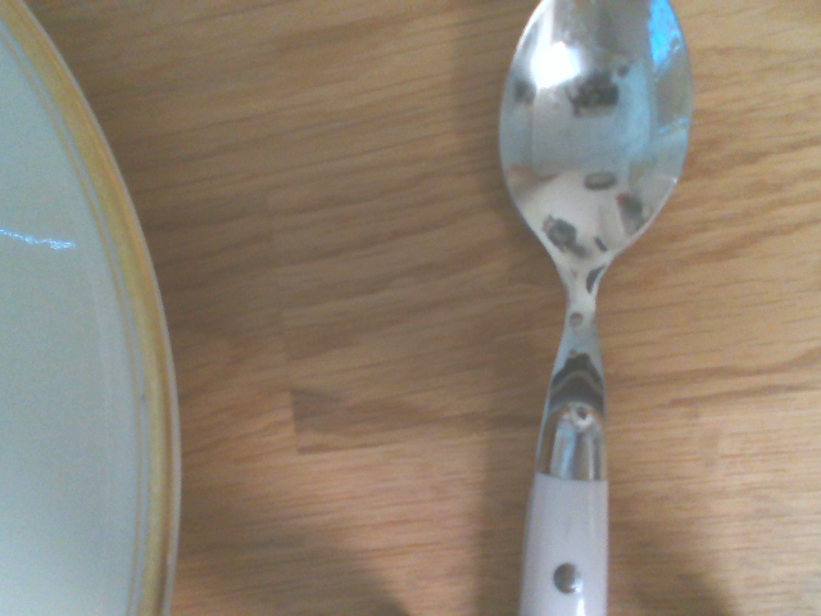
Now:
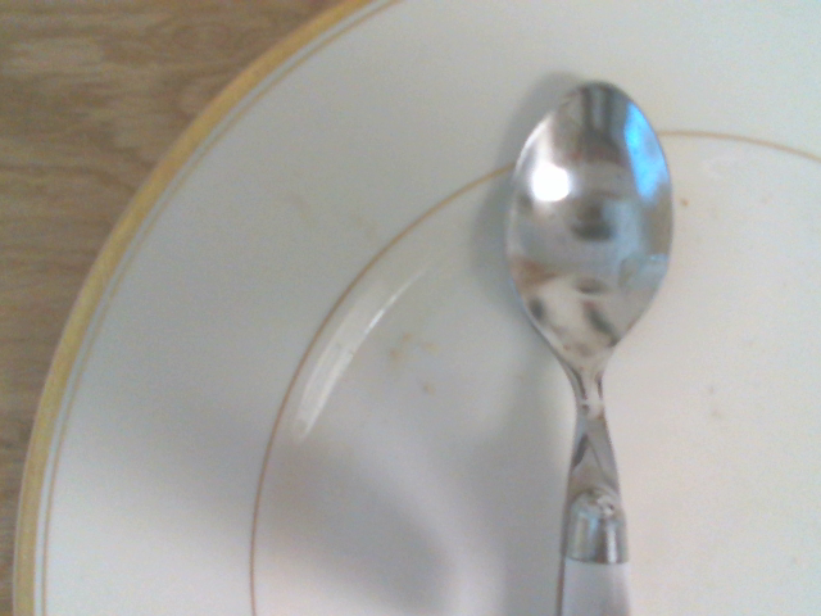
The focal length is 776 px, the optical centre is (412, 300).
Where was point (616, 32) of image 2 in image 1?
out of view
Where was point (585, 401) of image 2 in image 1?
moved
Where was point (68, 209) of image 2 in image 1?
out of view
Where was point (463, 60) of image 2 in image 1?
out of view
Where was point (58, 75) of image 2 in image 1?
out of view
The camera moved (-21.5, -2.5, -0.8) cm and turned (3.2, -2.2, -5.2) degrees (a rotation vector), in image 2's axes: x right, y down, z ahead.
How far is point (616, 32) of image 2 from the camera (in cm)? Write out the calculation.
In image 1: out of view, so can't triangulate
Depth by eye ~ 16.7 cm
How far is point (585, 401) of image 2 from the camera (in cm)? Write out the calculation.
In image 1: it moved, so can't triangulate
Depth by eye ~ 16.1 cm
